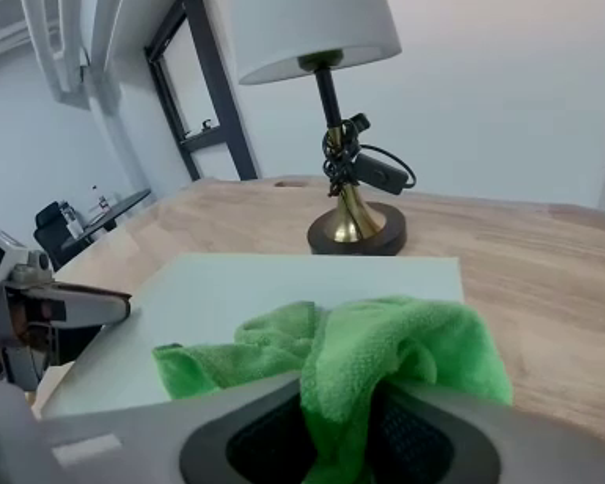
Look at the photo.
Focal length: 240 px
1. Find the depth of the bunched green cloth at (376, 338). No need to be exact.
3 inches
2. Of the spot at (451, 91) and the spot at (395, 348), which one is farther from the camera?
the spot at (451, 91)
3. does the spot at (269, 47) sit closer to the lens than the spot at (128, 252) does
yes
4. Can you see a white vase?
no
